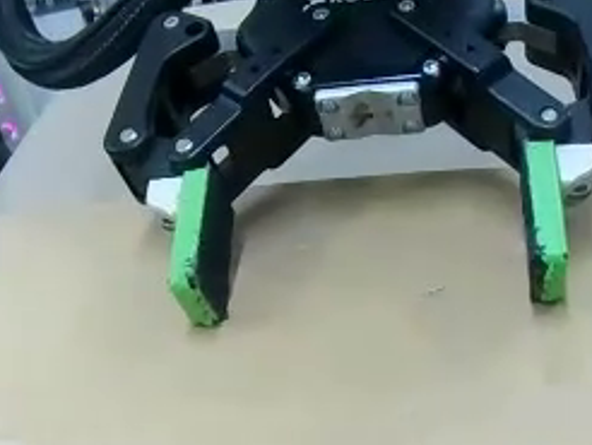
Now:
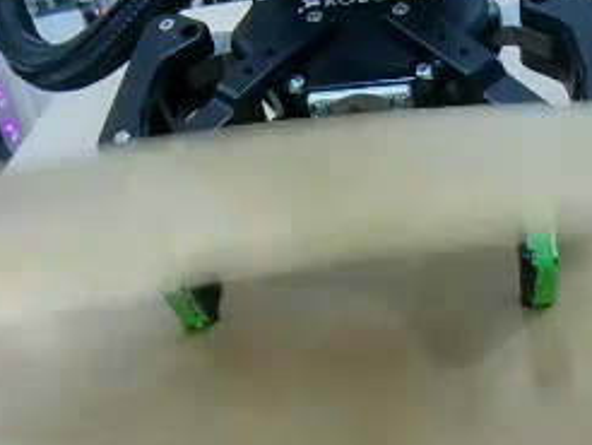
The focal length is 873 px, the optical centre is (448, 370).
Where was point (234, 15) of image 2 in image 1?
[239, 13]
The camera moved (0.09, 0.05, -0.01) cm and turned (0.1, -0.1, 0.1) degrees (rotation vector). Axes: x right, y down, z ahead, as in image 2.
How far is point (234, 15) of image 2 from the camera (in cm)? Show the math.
Same point in image 1: (239, 13)
Lens distortion: too large to triangulate
Depth by eye ~ 67.4 cm
